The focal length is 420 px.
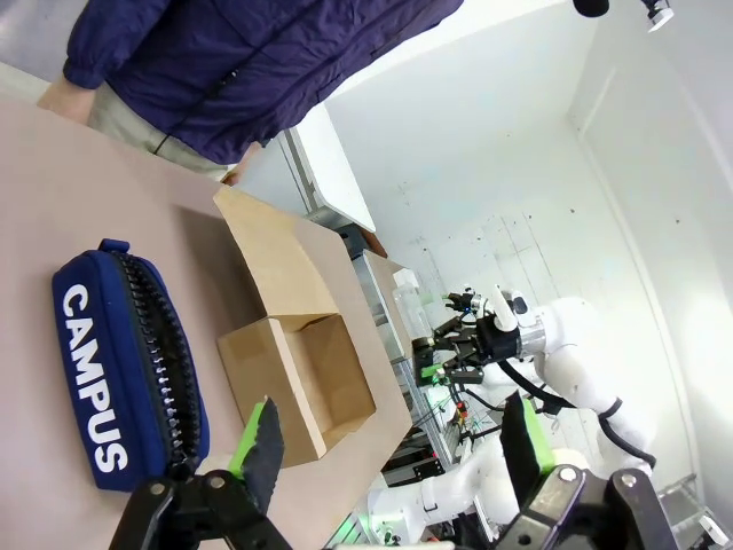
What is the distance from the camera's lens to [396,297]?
2.236 metres

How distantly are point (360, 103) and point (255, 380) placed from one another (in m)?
1.968

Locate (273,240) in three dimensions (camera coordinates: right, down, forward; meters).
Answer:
(-0.142, -0.062, 0.615)

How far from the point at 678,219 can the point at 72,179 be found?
3028 mm

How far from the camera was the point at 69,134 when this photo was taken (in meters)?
0.373

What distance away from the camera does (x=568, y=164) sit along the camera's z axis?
3.216m

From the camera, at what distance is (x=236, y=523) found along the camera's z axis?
89mm

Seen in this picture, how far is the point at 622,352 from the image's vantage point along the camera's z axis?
305.6 cm

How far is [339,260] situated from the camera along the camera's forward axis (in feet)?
3.648

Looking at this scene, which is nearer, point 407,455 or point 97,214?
point 97,214

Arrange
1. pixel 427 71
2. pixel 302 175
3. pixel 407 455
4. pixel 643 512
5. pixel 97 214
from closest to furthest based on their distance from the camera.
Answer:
1. pixel 643 512
2. pixel 97 214
3. pixel 302 175
4. pixel 427 71
5. pixel 407 455

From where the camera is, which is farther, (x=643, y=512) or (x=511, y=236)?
(x=511, y=236)

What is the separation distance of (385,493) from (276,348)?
689 millimetres

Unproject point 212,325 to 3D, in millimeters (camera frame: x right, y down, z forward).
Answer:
(-203, 59, 518)

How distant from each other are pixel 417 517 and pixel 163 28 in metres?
1.116

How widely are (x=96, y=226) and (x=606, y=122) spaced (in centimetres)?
324.7

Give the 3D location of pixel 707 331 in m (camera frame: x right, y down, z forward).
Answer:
(2.421, 0.359, 2.228)

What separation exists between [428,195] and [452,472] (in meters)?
2.887

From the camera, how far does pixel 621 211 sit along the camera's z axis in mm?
3042

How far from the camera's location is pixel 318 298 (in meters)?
0.657

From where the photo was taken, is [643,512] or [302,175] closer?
[643,512]

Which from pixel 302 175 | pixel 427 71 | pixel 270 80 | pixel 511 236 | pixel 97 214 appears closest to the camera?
pixel 97 214

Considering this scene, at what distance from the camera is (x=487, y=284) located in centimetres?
340.0
